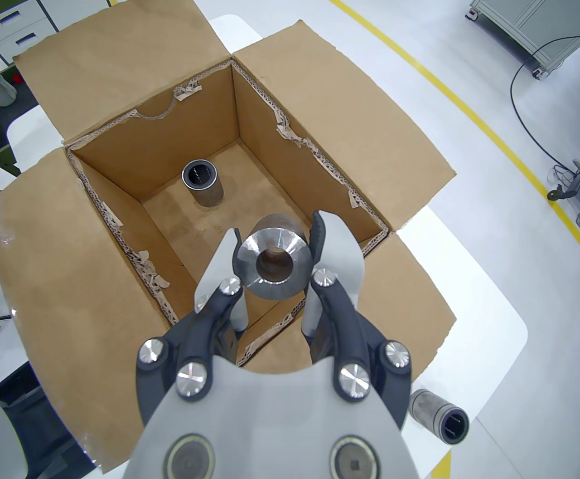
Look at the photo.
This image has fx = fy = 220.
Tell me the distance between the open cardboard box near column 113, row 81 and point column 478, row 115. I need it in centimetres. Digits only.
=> 205.3
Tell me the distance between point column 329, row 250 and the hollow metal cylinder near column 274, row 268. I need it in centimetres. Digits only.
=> 3.0
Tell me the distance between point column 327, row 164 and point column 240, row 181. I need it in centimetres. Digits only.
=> 19.5
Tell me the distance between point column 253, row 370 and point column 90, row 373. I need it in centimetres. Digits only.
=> 14.0
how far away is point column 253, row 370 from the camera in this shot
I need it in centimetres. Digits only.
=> 18.9
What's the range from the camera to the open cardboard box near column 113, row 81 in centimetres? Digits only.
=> 23.5
